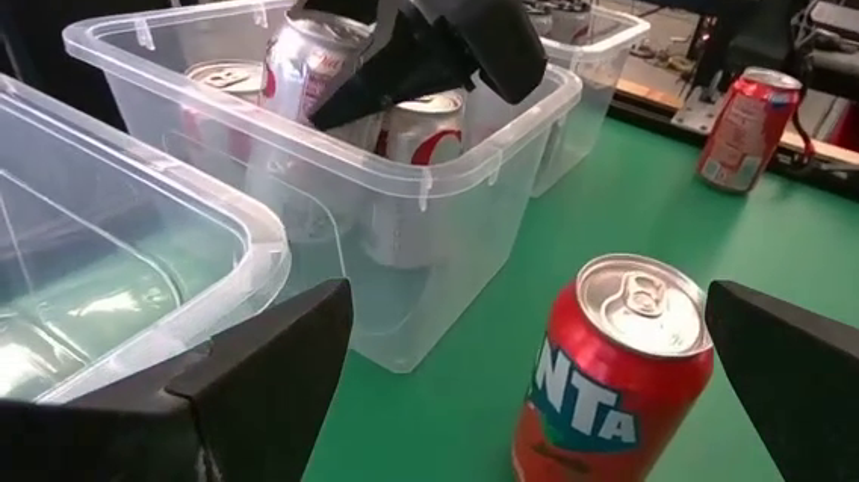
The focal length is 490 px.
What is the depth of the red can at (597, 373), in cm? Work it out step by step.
Actual size ≈ 5.8 cm
Opposite edges: (539, 356), (693, 402)
Apparent size = √((693 - 539)² + (402 - 356)²) = 161 px
Depth = focal length × actual size / apparent size = 490 × 5.8 / 161 = 17.7 cm
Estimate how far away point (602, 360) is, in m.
0.17
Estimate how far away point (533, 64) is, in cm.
19.0
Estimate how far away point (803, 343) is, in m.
0.08
